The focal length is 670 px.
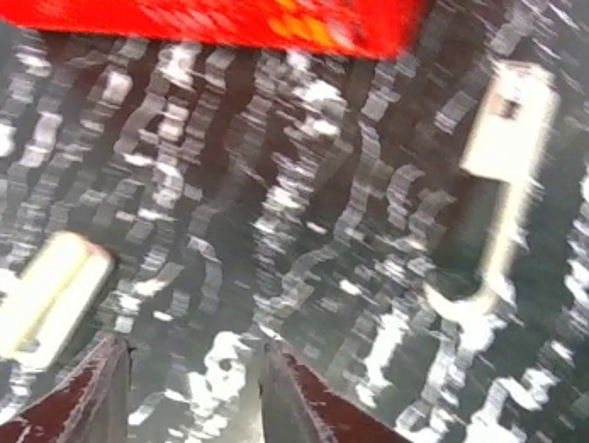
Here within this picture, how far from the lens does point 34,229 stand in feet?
1.75

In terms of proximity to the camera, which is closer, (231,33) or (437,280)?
(437,280)

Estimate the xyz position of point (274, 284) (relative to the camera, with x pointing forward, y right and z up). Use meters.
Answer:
(0.450, -0.015, -0.043)

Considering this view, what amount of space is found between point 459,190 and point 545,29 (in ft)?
0.48

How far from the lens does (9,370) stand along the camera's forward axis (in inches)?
19.52

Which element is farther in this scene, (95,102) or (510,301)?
(95,102)

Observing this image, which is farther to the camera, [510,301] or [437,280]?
[510,301]

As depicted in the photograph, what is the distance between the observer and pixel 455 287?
367 millimetres

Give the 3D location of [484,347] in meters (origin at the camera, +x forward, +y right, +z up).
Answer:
(0.395, 0.108, -0.073)

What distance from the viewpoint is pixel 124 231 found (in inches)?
19.86

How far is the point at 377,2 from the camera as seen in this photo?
1.339 ft

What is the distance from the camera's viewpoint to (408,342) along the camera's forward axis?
1.344ft

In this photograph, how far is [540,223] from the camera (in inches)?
16.16

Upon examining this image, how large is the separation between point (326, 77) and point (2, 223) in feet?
0.98

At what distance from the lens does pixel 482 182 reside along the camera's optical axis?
1.234ft

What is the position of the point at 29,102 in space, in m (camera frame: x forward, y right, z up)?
(0.586, -0.240, 0.108)

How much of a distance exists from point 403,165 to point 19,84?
368 millimetres

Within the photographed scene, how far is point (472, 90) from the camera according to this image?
1.486 ft

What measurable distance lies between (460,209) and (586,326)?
0.10 m

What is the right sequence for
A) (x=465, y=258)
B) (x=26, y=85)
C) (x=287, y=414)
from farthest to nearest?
(x=26, y=85) → (x=465, y=258) → (x=287, y=414)

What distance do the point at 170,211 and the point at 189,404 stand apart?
0.15 meters

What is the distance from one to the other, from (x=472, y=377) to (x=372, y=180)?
141 mm

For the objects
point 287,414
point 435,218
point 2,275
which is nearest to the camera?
point 287,414
